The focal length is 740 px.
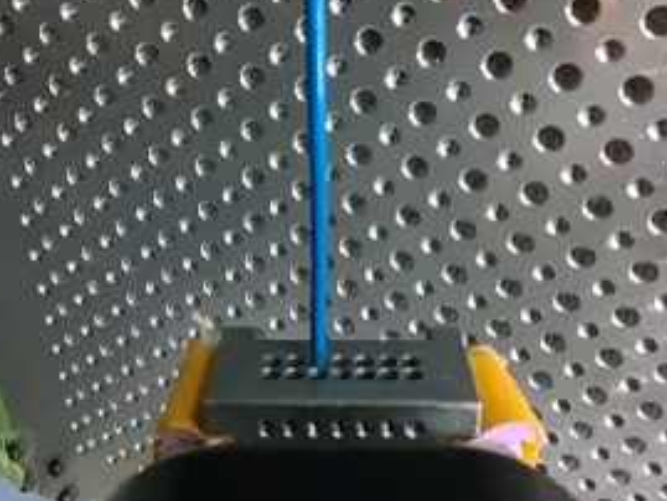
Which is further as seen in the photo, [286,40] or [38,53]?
[38,53]

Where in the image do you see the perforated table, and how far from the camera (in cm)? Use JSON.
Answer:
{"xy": [606, 192], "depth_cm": 23.8}

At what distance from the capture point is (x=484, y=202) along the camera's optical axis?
0.836ft

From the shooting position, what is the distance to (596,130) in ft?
0.749

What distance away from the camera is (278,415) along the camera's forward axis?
105mm

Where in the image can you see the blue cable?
[318,155]

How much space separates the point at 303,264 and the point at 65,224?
113 millimetres

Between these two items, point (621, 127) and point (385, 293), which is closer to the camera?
point (621, 127)

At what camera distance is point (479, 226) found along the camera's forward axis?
261 mm

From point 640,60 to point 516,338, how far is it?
113 millimetres

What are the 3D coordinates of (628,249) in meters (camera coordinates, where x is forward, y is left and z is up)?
(0.247, -0.097, 0.000)

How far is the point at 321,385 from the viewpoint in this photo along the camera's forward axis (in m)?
0.108

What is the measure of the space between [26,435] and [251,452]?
412mm

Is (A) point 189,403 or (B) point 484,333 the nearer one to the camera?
(A) point 189,403

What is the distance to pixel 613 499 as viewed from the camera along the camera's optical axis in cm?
31.5

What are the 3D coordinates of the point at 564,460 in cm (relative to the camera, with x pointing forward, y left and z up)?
(31.5, -9.7, -8.8)

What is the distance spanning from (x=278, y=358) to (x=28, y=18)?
213mm

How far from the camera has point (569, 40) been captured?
21.6cm

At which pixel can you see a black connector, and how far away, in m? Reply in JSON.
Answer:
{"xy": [340, 380], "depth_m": 0.109}

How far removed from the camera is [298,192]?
28.1 cm
